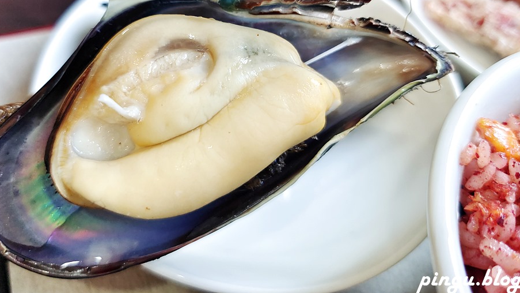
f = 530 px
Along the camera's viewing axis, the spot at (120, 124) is 12.7 cm out.
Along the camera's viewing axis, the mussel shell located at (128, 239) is 11.7 cm out.
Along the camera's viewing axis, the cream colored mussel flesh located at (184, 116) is 12.4 cm out.
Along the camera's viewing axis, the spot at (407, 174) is 13.8 cm out.
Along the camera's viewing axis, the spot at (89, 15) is 16.5 cm out.
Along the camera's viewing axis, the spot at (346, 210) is 13.5 cm out.
